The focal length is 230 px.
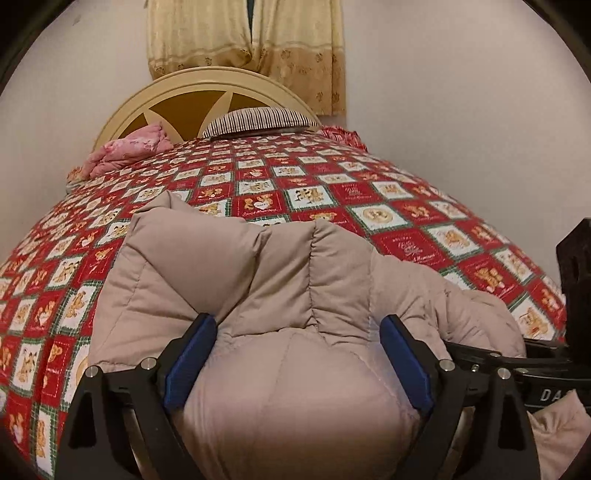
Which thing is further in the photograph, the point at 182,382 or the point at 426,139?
the point at 426,139

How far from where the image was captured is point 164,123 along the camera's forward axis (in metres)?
1.16

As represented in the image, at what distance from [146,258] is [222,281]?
5.7 cm

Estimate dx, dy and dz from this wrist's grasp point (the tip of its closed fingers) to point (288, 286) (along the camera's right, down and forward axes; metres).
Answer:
(-0.005, -0.016, 0.001)

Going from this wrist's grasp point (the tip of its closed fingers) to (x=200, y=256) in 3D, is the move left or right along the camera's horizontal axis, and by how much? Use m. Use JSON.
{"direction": "left", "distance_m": 0.058}

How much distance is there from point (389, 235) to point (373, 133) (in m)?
1.71

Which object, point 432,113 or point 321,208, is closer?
point 321,208

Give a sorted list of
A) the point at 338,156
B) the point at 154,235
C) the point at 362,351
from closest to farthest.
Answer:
1. the point at 362,351
2. the point at 154,235
3. the point at 338,156

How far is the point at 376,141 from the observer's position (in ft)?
5.48

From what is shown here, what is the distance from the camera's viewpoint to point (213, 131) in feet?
3.37

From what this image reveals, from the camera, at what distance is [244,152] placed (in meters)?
0.76

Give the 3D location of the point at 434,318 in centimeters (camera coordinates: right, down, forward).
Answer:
(8.5, 4.0, 11.9)

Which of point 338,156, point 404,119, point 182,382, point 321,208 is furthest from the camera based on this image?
point 404,119

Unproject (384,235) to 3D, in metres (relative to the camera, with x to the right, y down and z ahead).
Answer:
(0.122, -0.025, 0.303)

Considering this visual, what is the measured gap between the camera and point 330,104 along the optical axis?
4.460 ft

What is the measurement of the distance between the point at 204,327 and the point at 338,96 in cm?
174.3

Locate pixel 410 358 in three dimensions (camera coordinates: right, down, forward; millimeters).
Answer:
(46, 42, 77)

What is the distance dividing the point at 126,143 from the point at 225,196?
100.5cm

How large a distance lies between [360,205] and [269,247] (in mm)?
288

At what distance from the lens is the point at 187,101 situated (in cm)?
112.2

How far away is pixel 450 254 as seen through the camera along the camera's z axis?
264mm

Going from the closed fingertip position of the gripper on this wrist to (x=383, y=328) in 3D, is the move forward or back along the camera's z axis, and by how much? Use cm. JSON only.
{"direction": "back", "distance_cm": 2.3}

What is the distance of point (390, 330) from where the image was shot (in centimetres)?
10.1

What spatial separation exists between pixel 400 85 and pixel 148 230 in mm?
1922

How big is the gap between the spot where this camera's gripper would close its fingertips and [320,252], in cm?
4.0

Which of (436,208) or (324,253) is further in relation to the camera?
(436,208)

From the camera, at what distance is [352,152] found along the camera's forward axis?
0.77m
